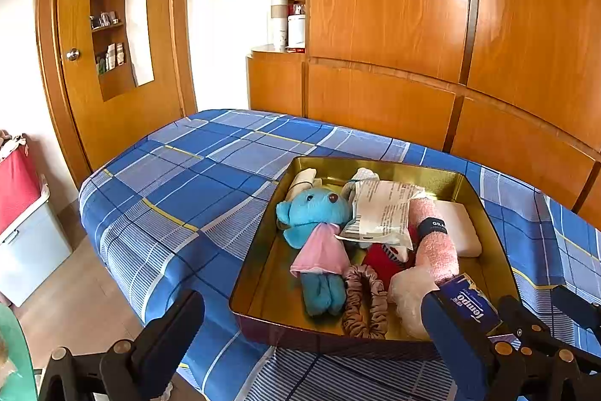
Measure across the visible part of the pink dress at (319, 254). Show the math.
True span ≈ 5.2 cm
Edge pixels: (319, 273), (321, 223)
Span in pixels = √((321 - 319)² + (273 - 223)²) = 50 px
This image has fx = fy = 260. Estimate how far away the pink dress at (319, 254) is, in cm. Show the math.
Distance = focal length × true span / span in pixels = 260 × 5.2 / 50 = 27.0 cm
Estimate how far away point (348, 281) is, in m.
0.241
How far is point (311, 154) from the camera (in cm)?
49.2
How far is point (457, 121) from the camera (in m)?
0.468
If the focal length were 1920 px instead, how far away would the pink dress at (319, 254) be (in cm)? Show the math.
Distance = focal length × true span / span in pixels = 1920 × 5.2 / 50 = 199.7 cm
